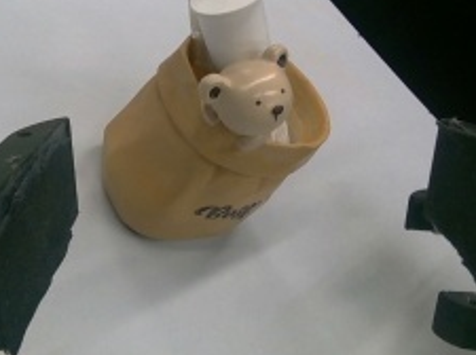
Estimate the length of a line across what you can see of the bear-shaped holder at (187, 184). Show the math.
True size ~ 7.3 cm
Edges: (148, 83), (265, 199)
Size in the image = sqrt((265 - 148)**2 + (199 - 83)**2) = 165 px
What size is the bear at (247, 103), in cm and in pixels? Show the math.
True size ~ 3.1 cm
Edges: (208, 122), (289, 84)
Size in the image = sqrt((289 - 208)**2 + (122 - 84)**2) = 89 px
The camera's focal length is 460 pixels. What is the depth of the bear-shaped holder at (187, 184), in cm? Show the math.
Distance = focal length * true size / size in the image = 460 * 7.3 / 165 = 20.4 cm
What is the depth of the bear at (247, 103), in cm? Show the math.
Distance = focal length * true size / size in the image = 460 * 3.1 / 89 = 16.0 cm
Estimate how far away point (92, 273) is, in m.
0.190
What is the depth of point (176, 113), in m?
0.178
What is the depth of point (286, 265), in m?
0.250
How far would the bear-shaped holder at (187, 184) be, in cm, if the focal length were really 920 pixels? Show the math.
Distance = focal length * true size / size in the image = 920 * 7.3 / 165 = 40.7 cm
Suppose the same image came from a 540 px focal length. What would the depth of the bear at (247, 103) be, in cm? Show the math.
Distance = focal length * true size / size in the image = 540 * 3.1 / 89 = 18.8 cm
